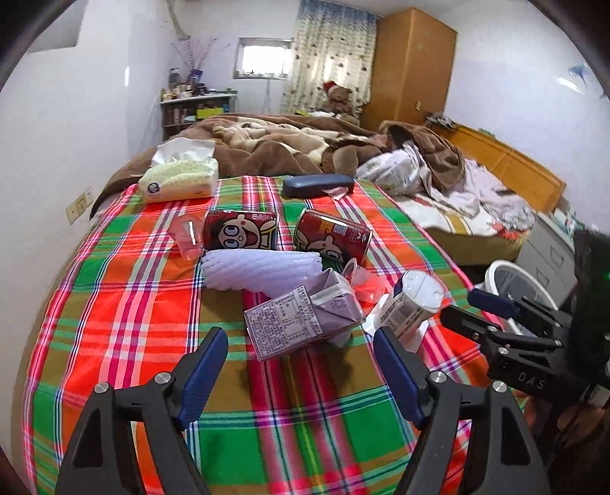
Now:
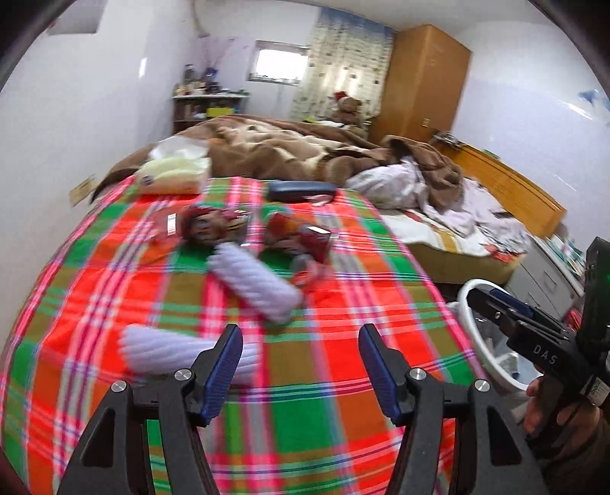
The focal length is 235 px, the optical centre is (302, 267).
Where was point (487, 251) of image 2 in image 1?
[494, 230]
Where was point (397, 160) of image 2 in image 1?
[397, 146]
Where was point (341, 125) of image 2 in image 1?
[334, 114]
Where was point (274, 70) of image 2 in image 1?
[260, 66]
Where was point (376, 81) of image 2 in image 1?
[363, 68]
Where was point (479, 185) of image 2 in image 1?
[478, 164]
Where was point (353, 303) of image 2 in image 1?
hidden
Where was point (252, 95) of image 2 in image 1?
[240, 92]
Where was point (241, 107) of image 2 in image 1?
[230, 106]
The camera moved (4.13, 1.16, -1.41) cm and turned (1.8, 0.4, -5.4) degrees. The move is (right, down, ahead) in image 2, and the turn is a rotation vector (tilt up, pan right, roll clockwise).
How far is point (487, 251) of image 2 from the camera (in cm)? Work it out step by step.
In image 1: (494, 230)
Lens distortion: too large to triangulate
Estimated depth ≈ 78.0 cm
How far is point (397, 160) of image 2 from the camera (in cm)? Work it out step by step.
In image 1: (397, 146)
Lens distortion: too large to triangulate
Estimated depth ≈ 91.5 cm
